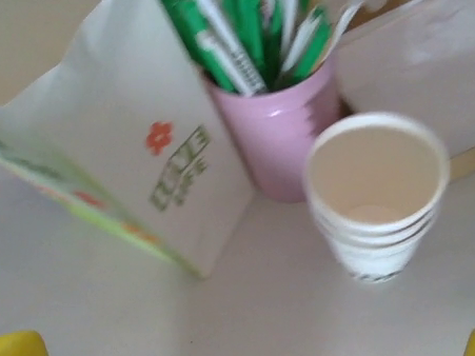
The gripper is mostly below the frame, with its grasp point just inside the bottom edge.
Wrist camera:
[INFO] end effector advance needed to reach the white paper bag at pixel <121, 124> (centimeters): 18
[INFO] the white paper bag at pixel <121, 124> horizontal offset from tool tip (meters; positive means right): -0.08
